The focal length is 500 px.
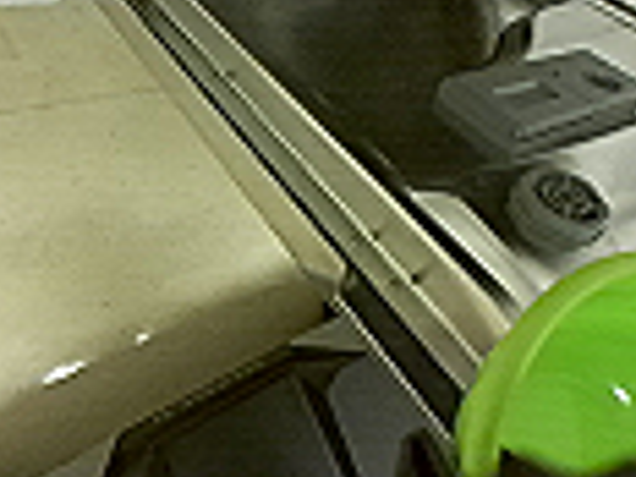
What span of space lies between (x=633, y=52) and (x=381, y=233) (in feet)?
1.425

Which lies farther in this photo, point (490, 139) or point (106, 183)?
point (106, 183)

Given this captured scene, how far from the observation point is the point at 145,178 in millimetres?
805

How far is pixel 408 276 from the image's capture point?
0.275 m

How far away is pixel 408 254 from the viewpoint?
0.278m

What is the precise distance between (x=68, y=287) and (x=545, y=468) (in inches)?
29.86

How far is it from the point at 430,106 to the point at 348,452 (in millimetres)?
426

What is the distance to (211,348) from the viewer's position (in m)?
0.833

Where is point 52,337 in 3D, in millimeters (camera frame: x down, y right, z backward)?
(141, -377, -741)

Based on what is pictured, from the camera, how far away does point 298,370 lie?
25.10 inches

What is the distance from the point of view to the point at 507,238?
0.254 metres

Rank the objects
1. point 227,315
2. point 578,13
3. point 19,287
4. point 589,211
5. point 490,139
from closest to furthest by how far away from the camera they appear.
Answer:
1. point 589,211
2. point 490,139
3. point 578,13
4. point 19,287
5. point 227,315

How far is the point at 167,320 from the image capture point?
0.802 meters

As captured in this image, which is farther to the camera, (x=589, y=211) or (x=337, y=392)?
(x=337, y=392)

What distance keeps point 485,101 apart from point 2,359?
71.4 centimetres

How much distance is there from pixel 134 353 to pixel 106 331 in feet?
0.171

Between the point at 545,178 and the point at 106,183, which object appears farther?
the point at 106,183

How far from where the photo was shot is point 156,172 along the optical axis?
2.660 ft

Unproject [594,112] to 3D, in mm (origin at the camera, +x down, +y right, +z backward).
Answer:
(-99, 216, -373)

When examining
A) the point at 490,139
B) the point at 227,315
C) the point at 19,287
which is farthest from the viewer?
the point at 227,315

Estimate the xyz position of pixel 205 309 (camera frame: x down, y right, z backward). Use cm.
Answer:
(11.7, -18.2, -83.0)

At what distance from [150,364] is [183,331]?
0.221 ft

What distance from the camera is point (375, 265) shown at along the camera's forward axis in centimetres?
29.3
